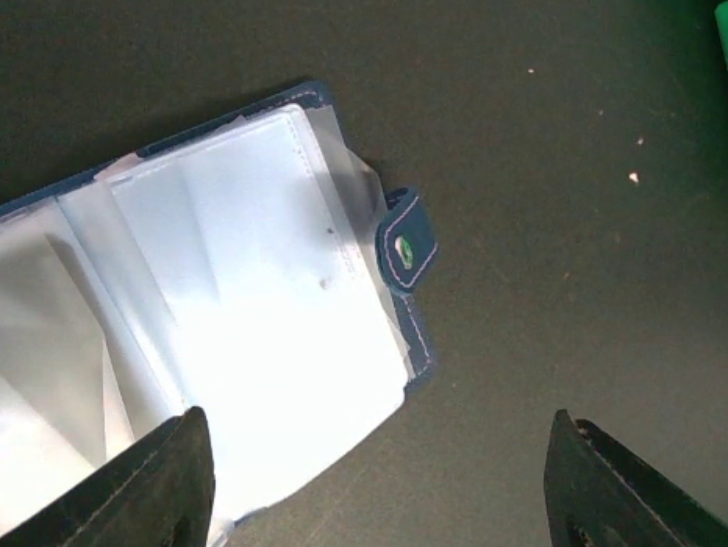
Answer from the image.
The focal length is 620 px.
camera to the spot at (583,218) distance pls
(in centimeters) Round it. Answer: ~26cm
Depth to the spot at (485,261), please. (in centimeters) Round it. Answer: ~22cm
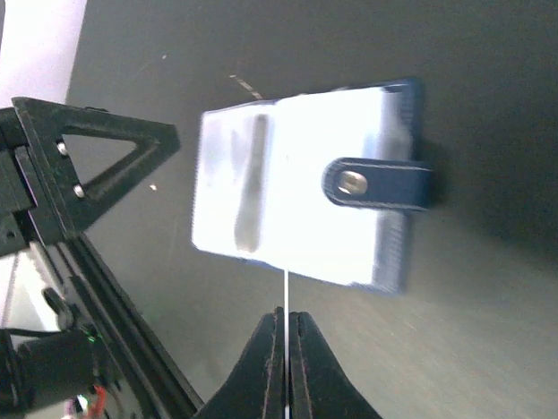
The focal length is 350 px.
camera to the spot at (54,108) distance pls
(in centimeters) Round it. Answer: ~16cm
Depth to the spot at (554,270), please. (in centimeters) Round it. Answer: ~13cm
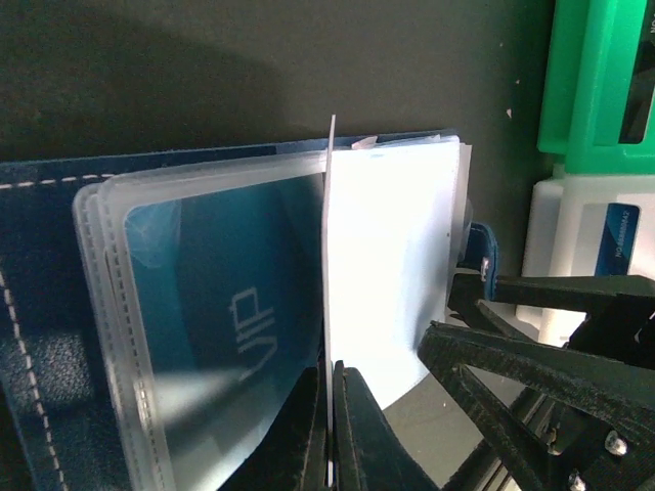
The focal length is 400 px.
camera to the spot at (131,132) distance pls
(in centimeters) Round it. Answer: ~7cm
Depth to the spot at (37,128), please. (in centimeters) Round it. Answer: ~6cm
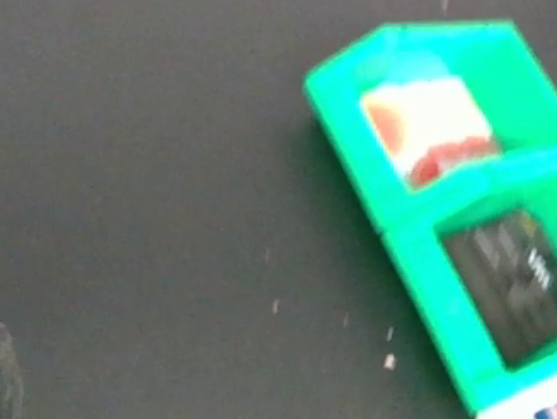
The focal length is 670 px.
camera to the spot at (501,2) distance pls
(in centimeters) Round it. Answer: ~69cm
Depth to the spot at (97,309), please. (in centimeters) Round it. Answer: ~36cm
